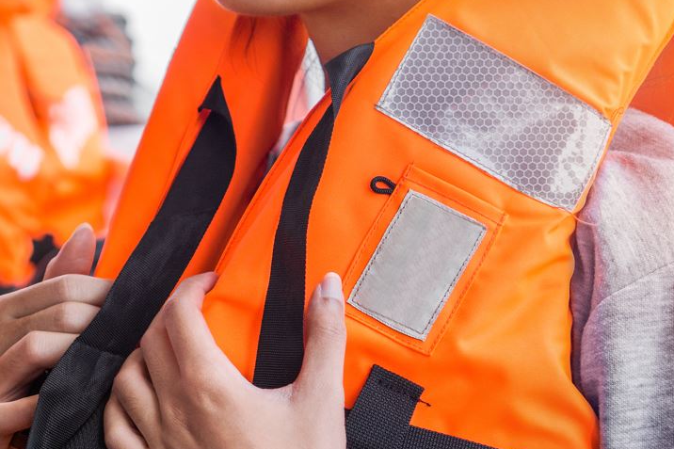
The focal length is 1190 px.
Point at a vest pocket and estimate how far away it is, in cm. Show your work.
Location: (419, 259)
Opposite edges: (381, 332), (457, 187)
Size in pixels = √((457 - 381)² + (332 - 187)²) = 164 px
True size ≈ 7.4 cm
Depth = focal length · true size / size in pixels = 1190 · 7.4 / 164 = 53.7 cm
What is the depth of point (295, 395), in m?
0.519
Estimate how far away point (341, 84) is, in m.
0.560
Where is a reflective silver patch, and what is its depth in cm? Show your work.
Location: (496, 115)
Opposite edges: (404, 60), (592, 171)
Size in pixels = √((592 - 404)² + (171 - 60)²) = 218 px
True size ≈ 10.1 cm
Depth = focal length · true size / size in pixels = 1190 · 10.1 / 218 = 55.1 cm
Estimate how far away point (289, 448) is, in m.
0.506
